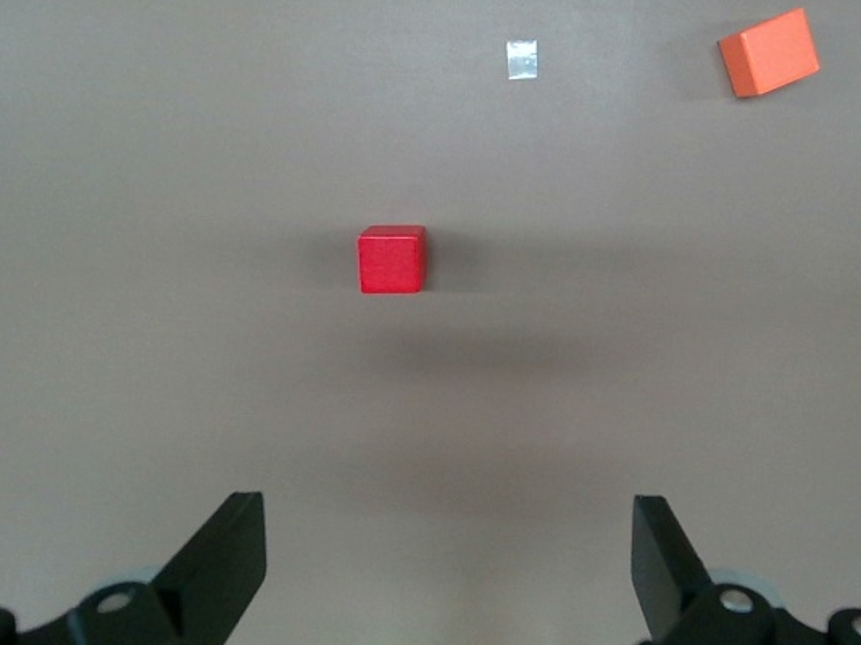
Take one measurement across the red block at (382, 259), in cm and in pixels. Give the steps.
Physical size ≈ 5.2 cm
Edges: (358, 259), (424, 259)
Size in pixels = 424 - 358 = 66 px
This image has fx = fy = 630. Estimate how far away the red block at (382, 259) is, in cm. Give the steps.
Distance = focal length * physical size / size in pixels = 630 * 5.2 / 66 = 49.6 cm
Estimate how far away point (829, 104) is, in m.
0.522
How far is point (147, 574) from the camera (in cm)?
62.4
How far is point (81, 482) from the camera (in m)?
0.607
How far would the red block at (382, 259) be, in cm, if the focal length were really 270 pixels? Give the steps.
Distance = focal length * physical size / size in pixels = 270 * 5.2 / 66 = 21.3 cm
